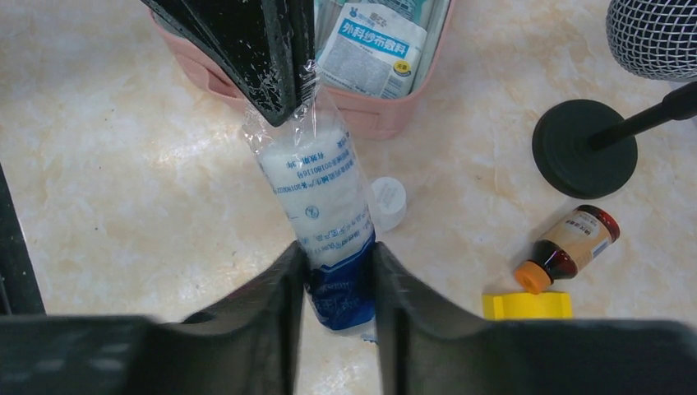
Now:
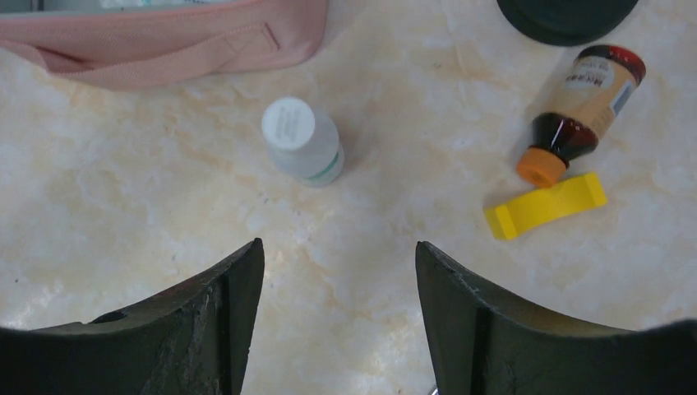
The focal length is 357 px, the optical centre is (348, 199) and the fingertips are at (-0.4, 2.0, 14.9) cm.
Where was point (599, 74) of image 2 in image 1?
[589, 227]
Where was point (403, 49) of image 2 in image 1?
[457, 157]
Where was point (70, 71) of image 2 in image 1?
[220, 91]
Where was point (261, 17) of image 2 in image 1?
[380, 111]
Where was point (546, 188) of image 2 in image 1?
[533, 294]
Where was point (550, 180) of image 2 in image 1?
[537, 289]
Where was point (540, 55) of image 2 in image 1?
[551, 195]
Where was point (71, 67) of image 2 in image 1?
[222, 89]
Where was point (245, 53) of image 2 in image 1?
[350, 123]
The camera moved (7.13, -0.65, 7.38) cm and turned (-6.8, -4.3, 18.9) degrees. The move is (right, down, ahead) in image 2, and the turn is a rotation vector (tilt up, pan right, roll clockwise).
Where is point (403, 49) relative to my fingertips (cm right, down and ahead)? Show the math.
Match in image 1: (457, 157)
Lens distortion: small
Without the rotation = (457, 157) rotated by (6.8, 4.3, -18.9) degrees = (462, 73)
Disparity in x = 462 − 403 = 59 px
Pixels from centre = 462 − 348 = 114 px
Depth = (focal length × move right − pixels from centre × move ahead) / disparity = (357 × 7.13 − 114 × 7.38) / 59 = (2545.41 − 841.32) / 59 = 1704.09 / 59 = 28.9 cm
Right of the camera = (x − centre x) × depth / focal length = (403 − 348) × 28.9 / 357 = 4.5 cm
Down from the camera = (y − centre y) × depth / focal length = (49 − 199) × 28.9 / 357 = -12.1 cm
Offset = (right, down, depth) − fingertips = (4.5, -12.1, 28.9) − (-0.4, 2.0, 14.9) = (4.9, -14.1, 14.0) cm
Between the fingers? no
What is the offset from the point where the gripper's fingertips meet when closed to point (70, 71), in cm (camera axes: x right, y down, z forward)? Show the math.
Match in image 1: (220, 91)
Lens distortion: small
Without the rotation = (220, 91) rotated by (6.8, 4.3, -18.9) degrees = (210, 92)
Disparity in x = 210 − 70 = 140 px
Pixels from centre = 210 − 348 = -138 px
Depth = (focal length × move right − pixels from centre × move ahead) / disparity = (357 × 7.13 − (-138) × 7.38) / 140 = (2545.41 − (-1018.44)) / 140 = 3563.85 / 140 = 25.5 cm
Right of the camera ≈ -20.2 cm
Down from the camera ≈ -9.3 cm
Offset = (right, down, depth) − fingertips = (-20.2, -9.3, 25.5) − (-0.4, 2.0, 14.9) = (-19.8, -11.3, 10.6) cm
Between the fingers? no
